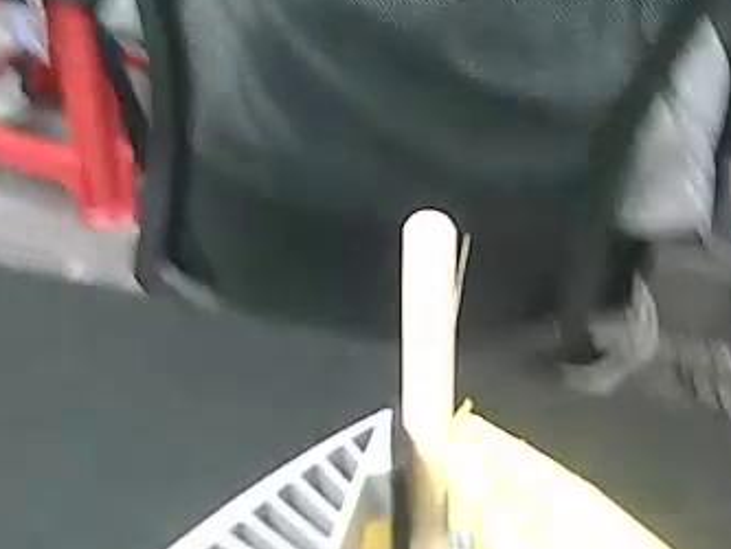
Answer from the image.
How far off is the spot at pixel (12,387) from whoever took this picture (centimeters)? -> 53.7cm
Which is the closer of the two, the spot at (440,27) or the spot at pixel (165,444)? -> the spot at pixel (165,444)
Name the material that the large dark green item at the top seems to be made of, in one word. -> Fabric
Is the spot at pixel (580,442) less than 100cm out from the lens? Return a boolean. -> true
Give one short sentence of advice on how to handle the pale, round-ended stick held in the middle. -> Grip it firmly but gently around its shaft so it doesn't slip or snap.
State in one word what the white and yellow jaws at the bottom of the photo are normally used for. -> Gripping
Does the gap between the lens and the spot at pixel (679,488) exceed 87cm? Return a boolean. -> false
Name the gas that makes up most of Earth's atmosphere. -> Nitrogen
